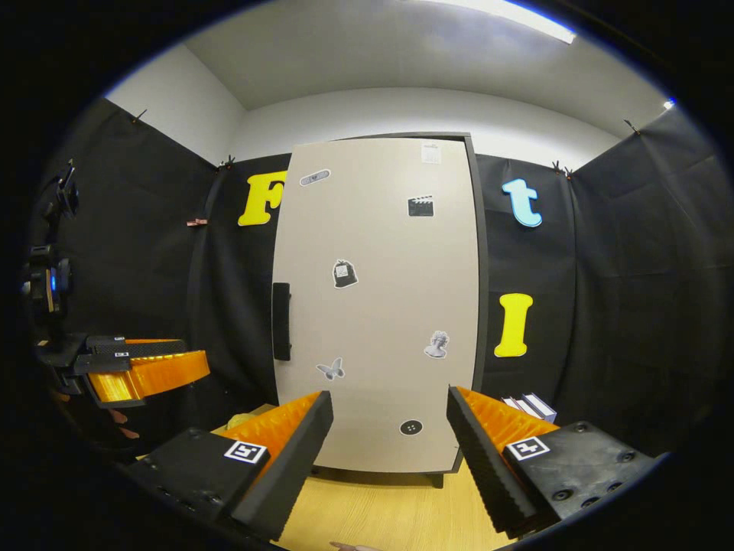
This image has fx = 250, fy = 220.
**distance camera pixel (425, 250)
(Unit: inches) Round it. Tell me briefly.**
Pixel (425, 250) sits 15 inches from the camera.

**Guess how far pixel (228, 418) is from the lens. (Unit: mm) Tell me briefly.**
Pixel (228, 418) lies at roughly 907 millimeters from the camera.

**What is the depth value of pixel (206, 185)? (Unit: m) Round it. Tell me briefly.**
The camera is separated from pixel (206, 185) by 1.01 meters.

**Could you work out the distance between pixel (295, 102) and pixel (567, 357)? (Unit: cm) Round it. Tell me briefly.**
Pixel (295, 102) and pixel (567, 357) sit about 224 centimeters from each other.

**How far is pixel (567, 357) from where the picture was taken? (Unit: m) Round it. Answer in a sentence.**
From where the picture was taken, pixel (567, 357) is about 0.75 meters away.

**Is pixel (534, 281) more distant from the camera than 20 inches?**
yes

